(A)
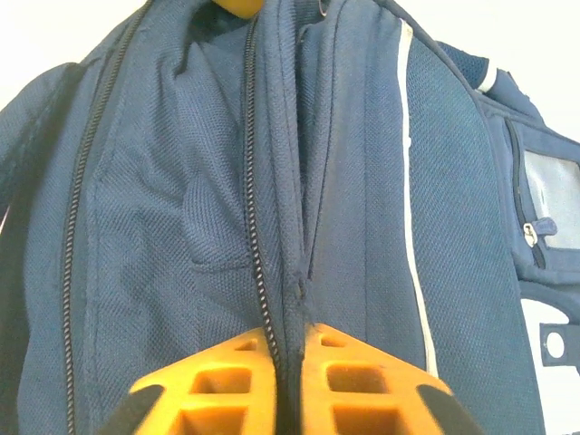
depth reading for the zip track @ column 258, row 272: 9 centimetres
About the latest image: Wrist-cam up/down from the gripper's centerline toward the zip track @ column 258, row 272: up
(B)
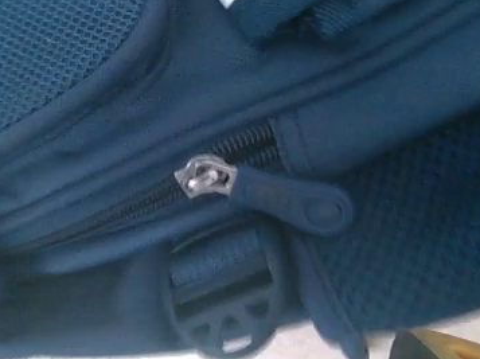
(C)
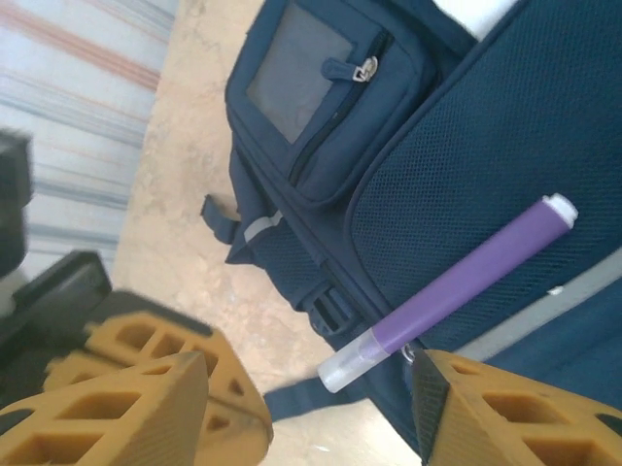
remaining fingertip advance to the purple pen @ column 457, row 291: 7 centimetres
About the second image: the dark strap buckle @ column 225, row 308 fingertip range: 4 centimetres
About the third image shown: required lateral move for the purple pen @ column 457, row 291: right
